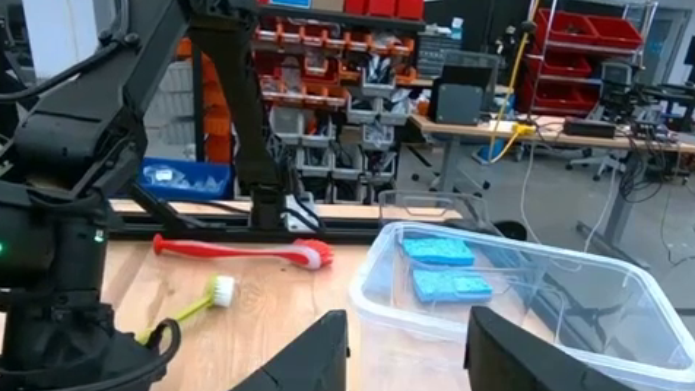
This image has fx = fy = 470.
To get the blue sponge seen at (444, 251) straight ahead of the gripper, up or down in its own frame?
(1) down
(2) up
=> (1) down
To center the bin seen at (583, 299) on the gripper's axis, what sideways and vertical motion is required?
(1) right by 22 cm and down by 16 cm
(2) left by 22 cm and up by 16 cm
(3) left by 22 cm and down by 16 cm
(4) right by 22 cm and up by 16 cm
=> (1) right by 22 cm and down by 16 cm
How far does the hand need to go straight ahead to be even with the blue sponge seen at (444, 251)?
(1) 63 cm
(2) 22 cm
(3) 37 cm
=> (3) 37 cm
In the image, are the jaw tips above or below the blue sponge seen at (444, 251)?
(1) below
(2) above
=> (1) below
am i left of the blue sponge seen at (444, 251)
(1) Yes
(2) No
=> (1) Yes
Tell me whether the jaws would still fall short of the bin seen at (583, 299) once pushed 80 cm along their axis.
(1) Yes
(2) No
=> (2) No
